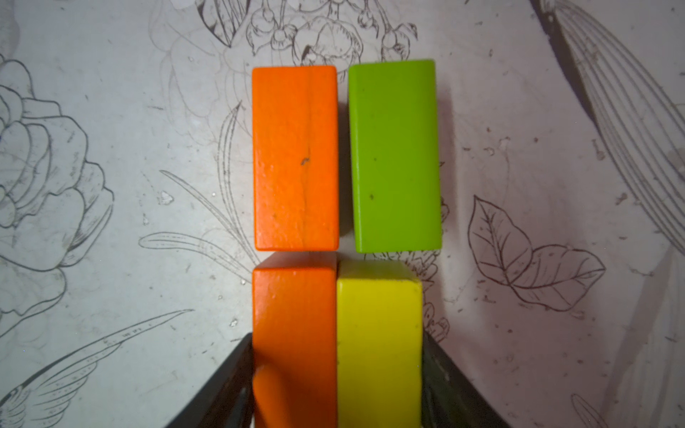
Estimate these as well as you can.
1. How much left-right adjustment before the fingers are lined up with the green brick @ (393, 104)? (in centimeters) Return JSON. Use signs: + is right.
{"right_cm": 1.9}
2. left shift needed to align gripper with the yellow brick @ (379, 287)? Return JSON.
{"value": false}
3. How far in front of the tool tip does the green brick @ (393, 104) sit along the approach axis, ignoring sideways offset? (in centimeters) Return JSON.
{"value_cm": 2.5}
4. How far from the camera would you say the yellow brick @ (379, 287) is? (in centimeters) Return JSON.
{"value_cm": 8.3}
